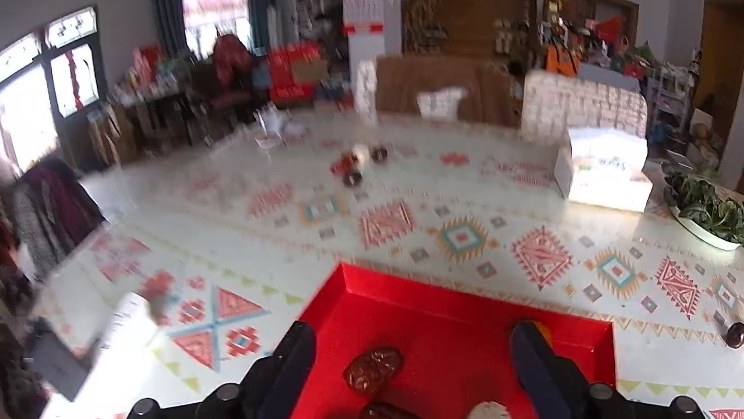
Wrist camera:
**Question:** Please determine how far apart the white tissue box at [605, 172] and the wrinkled date at [373, 371] are.
[1] 196 millimeters [2] 389 millimeters [3] 139 millimeters [4] 276 millimeters
**Answer:** 2

**Question:** Let me know the depth of the wrinkled date at [373, 371].
[1] 201 millimeters [2] 114 millimeters
**Answer:** 1

**Question:** Compute the depth of the red tray at [458, 321] in camera coordinates.
[1] 260 millimeters [2] 138 millimeters
**Answer:** 1

